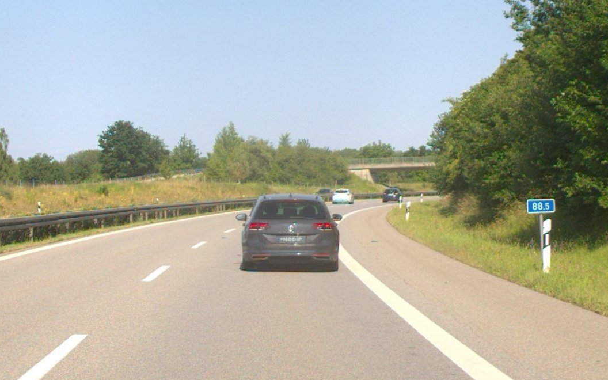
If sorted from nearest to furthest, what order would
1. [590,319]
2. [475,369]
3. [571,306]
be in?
[475,369] < [590,319] < [571,306]

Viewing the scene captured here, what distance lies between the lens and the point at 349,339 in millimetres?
19179

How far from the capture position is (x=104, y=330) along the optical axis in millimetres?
20217

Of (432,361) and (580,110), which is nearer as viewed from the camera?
(432,361)

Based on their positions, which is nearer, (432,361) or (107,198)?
(432,361)

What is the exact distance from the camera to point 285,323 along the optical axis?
844 inches

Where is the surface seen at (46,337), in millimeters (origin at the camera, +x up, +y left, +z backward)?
(-1432, 2526, -19263)

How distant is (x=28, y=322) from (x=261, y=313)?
122 inches

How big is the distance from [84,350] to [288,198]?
55.0 feet

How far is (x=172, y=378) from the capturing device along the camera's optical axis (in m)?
15.3

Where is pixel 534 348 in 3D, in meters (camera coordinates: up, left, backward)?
(-1.47, -2.15, -18.47)

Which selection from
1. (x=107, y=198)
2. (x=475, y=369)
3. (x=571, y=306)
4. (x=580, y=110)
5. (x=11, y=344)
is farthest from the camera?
(x=107, y=198)

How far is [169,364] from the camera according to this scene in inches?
653

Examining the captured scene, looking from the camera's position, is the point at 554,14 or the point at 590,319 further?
the point at 554,14

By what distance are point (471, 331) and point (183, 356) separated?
12.8ft

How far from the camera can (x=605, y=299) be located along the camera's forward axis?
84.2ft

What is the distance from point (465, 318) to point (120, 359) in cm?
657

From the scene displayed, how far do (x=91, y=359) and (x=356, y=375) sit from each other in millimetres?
2549

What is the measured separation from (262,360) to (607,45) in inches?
1244

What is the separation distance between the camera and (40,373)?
15.5m

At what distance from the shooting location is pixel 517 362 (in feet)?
55.7

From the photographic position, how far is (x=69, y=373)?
1567 cm

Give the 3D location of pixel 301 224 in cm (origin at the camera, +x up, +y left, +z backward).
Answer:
(-59, 4, -3410)
